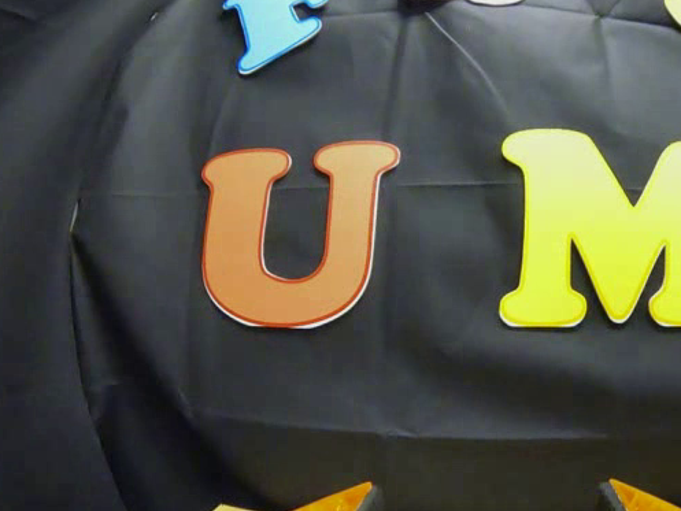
depth of the point at (228, 266) relative to the point at (661, 181), how much more
(in cm) A rough figure will do.
18 cm.
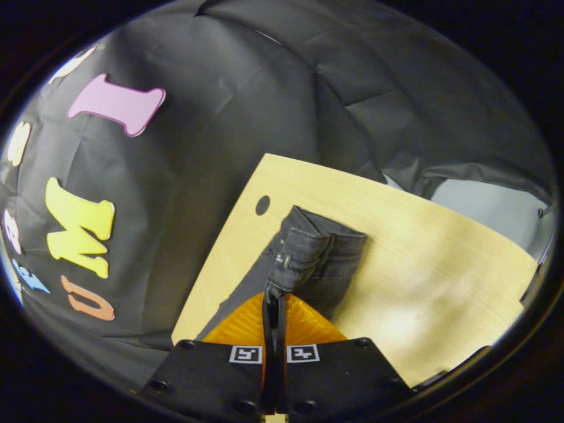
depth of the point at (157, 110) relative to the point at (412, 306), how much more
(in cm) A rough figure will do.
17 cm.
